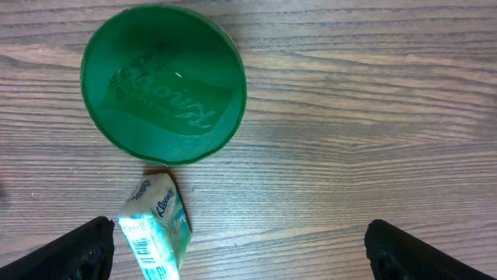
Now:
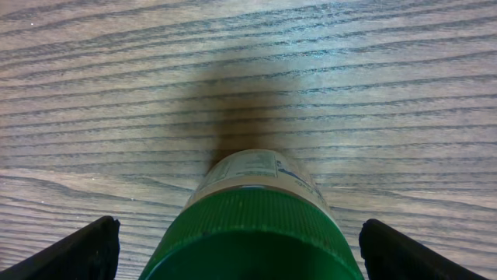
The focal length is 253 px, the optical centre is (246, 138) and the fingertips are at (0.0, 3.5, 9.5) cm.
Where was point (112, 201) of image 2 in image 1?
[63, 71]
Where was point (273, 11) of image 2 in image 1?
out of view
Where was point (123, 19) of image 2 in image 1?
out of view
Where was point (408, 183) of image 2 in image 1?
[309, 45]
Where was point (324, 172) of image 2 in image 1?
[243, 36]
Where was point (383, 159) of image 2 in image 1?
[288, 24]
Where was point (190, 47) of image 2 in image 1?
out of view
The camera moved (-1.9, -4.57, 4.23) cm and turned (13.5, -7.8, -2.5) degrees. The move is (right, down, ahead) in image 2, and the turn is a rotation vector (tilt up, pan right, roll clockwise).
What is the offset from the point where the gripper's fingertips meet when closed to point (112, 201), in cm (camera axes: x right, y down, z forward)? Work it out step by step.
In image 1: (63, 71)
Lens distortion: small
Corrected for the turn = (63, 71) rotated by (-13.5, 7.8, 2.5) degrees = (118, 129)
Shift in y = 129 - 201 = -72 px
Pixels from centre = 129 - 138 = -9 px
Depth = (focal length · move down - pixels from centre · move ahead) / shift = (253 · (-4.57) - (-9) · 4.23) / (-72) = (-1156.21 - (-38.07)) / (-72) = -1118.14 / (-72) = 15.5 cm
Right of the camera = (x - centre x) · depth / focal length = (112 - 246) · 15.5 / 253 = -8.2 cm
Down from the camera = (y - centre y) · depth / focal length = (201 - 138) · 15.5 / 253 = 3.9 cm
From the fingertips = (right, down, depth) - fingertips = (-8.2, 3.9, 15.5) - (0.0, 3.5, 9.5) = (-8.2, 0.4, 6.0) cm
Would closing now pinch that exact spot? no
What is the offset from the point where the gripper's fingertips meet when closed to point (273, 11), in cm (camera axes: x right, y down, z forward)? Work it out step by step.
In image 1: out of view, so can't triangulate
Depth ≈ 12.7 cm
Right of the camera = (x - centre x) · depth / focal length = (273 - 246) · 12.7 / 253 = 1.4 cm
Down from the camera = (y - centre y) · depth / focal length = (11 - 138) · 12.7 / 253 = -6.4 cm
From the fingertips = (right, down, depth) - fingertips = (1.4, -6.4, 12.7) - (0.0, 3.5, 9.5) = (1.4, -9.9, 3.2) cm
Would closing now pinch that exact spot? no
